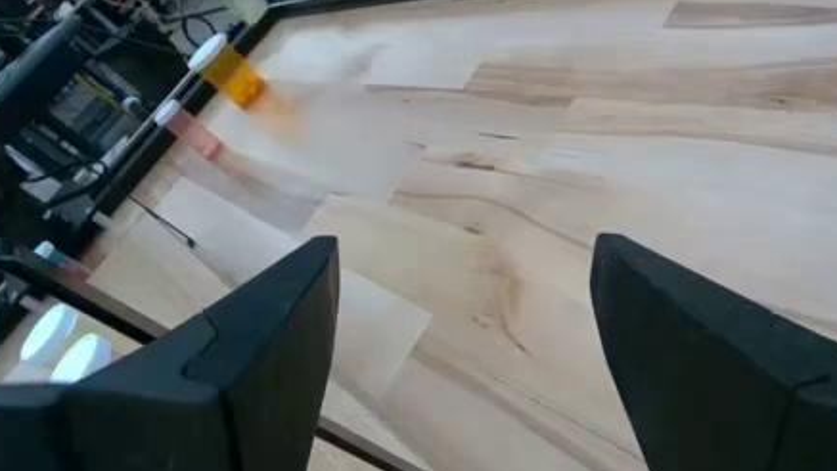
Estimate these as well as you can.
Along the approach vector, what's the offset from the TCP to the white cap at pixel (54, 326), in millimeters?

Close to 127 mm.

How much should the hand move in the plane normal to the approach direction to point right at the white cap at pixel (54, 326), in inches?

It's 6.4 in to the left and 4.2 in down.

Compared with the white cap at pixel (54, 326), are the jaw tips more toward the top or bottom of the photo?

The jaw tips are closer to the top edge than the white cap at pixel (54, 326).

